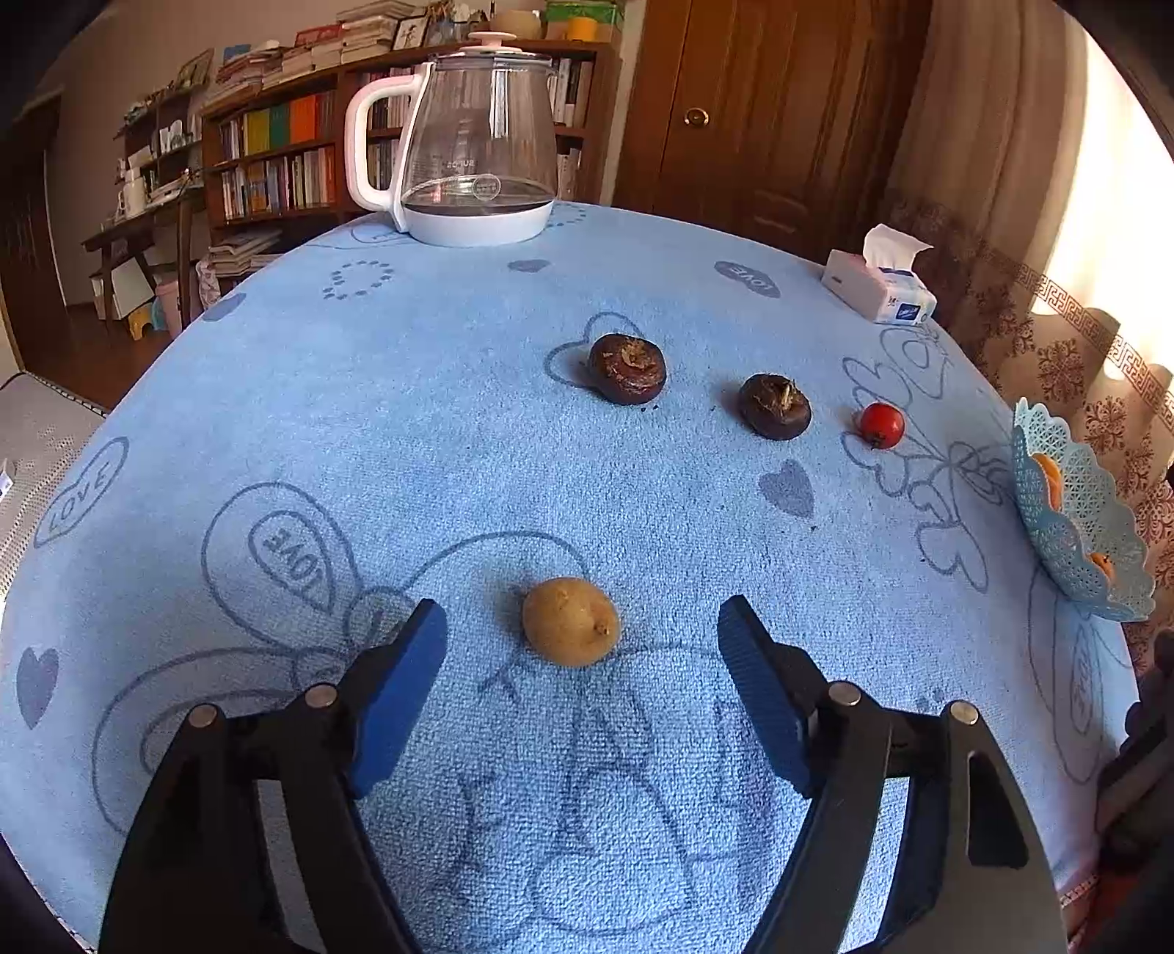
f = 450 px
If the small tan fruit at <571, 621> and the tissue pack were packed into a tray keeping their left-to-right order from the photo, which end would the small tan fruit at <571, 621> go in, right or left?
left

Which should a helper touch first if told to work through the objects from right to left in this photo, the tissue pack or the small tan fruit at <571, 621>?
the tissue pack

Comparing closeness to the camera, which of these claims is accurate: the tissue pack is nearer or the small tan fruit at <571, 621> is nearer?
the small tan fruit is nearer

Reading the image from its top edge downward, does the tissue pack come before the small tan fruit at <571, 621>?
yes

